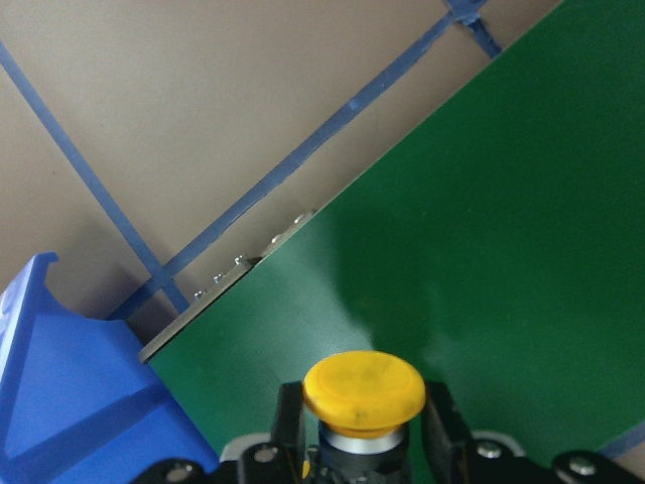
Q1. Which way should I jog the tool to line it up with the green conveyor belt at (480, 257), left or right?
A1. Pretty sure it's right.

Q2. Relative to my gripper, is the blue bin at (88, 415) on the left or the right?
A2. It's left for the blue bin at (88, 415).

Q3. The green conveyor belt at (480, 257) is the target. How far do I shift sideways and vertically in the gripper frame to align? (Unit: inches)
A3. The gripper should go 2.1 in to the right and 1.9 in up.

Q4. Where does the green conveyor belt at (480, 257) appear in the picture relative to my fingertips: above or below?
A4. In the picture, the green conveyor belt at (480, 257) is above the fingertips.

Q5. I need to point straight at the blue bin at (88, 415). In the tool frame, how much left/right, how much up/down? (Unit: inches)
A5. To center the blue bin at (88, 415) on the tool axis, the gripper moves 4.9 in to the left and 1.2 in down.

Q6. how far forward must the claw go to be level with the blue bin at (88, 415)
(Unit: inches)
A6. 2.3 in from the fingertips.

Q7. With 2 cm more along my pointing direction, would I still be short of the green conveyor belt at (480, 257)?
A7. yep

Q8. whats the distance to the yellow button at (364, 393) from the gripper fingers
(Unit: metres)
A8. 0.023 m in a straight line.

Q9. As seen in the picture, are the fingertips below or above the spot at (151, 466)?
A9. In the picture, the fingertips are above the spot at (151, 466).

